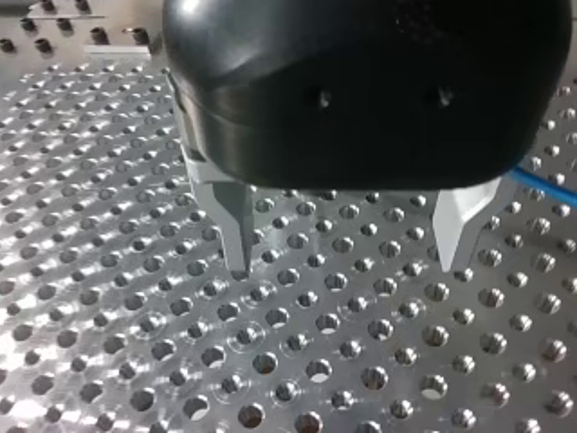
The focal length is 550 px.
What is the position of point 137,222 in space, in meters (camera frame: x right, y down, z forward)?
(-0.070, 0.003, 0.259)

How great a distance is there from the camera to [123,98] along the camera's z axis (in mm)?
333

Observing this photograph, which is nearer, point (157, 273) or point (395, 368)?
point (395, 368)

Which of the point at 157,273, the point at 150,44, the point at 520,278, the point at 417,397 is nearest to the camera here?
the point at 417,397

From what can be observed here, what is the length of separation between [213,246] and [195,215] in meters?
0.03

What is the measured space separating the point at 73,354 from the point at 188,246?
0.213ft

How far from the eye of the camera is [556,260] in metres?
0.22

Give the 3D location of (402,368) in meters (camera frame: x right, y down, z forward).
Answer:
(0.041, 0.054, 0.193)

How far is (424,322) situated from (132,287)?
12.1 cm

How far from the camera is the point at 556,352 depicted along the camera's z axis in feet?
0.62

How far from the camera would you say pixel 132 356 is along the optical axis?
0.21 meters

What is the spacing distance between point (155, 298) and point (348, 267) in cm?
8.1

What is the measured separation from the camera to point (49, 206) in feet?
0.90

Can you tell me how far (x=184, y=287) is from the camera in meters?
0.23

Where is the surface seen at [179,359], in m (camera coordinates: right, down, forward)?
(-0.041, 0.054, 0.206)

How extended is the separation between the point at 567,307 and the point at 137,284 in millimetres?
171

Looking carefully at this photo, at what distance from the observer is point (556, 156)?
0.26 m

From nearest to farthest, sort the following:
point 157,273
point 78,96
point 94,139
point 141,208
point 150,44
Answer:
point 157,273 → point 141,208 → point 94,139 → point 78,96 → point 150,44

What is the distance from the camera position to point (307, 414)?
7.34 inches

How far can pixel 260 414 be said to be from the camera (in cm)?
19.2

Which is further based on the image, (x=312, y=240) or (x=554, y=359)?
(x=312, y=240)

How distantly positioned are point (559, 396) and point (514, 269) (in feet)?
0.17
